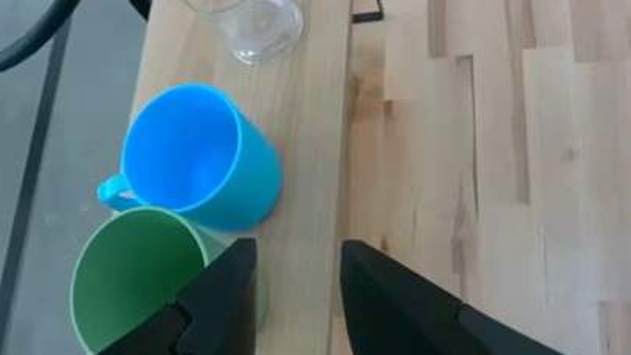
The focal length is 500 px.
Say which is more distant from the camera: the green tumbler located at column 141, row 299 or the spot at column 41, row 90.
the spot at column 41, row 90

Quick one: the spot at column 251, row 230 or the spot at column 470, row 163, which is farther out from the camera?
the spot at column 470, row 163

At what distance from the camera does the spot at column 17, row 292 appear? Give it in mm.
1632 millimetres

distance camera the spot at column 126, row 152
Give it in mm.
328 millimetres

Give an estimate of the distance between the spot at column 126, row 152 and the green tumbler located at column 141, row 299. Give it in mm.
99 millimetres

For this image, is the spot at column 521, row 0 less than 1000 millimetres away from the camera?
yes

